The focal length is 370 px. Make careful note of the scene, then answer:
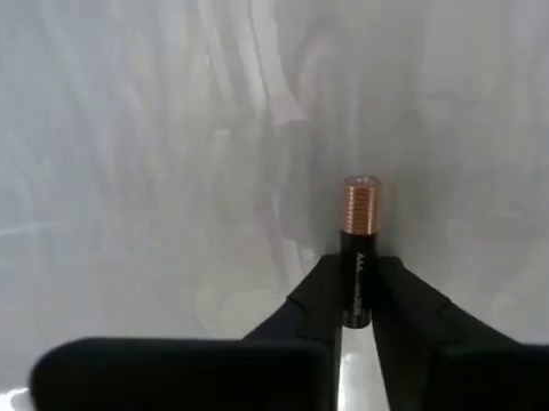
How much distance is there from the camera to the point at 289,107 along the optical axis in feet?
0.30

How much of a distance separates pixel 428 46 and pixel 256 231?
0.06 meters

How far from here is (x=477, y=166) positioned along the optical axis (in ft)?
0.28

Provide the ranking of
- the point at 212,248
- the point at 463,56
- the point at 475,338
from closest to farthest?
the point at 475,338 < the point at 463,56 < the point at 212,248

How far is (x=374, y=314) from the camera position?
0.300 ft

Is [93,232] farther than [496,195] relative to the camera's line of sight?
Yes

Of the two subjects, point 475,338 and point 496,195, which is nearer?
point 475,338

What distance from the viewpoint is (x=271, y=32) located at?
8.6 centimetres

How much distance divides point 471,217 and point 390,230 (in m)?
0.02

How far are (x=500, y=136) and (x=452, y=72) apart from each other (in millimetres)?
19

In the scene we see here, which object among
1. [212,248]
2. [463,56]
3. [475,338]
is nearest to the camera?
[475,338]

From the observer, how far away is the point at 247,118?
0.09 meters

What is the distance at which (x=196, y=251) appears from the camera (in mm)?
109

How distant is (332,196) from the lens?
9.6 cm

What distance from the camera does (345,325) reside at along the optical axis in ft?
0.33

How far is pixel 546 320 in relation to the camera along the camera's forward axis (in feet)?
0.32

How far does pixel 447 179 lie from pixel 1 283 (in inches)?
5.48

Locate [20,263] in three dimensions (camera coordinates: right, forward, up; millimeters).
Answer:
(-79, 122, -18)

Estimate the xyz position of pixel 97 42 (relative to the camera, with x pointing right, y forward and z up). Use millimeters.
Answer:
(-43, 94, 40)

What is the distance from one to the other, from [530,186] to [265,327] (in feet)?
0.24

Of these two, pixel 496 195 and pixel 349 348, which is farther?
pixel 349 348

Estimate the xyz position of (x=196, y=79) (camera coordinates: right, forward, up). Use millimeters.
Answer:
(-19, 93, 31)
